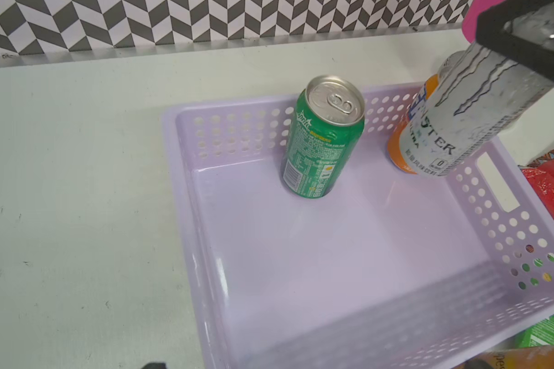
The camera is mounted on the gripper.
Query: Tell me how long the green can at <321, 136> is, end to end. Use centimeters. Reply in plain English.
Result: Measured along its longest side, the green can at <321, 136> is about 12.3 cm.
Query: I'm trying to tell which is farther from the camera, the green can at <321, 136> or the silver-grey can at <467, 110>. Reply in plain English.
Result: Ranking the green can at <321, 136> and the silver-grey can at <467, 110> by depth, the farther comes out as the green can.
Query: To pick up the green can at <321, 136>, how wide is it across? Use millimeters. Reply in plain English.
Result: The green can at <321, 136> is roughly 60 mm across.
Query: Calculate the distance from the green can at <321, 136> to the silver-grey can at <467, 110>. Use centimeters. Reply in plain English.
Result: The silver-grey can at <467, 110> lies at a distance from the green can at <321, 136> of about 11.0 cm.
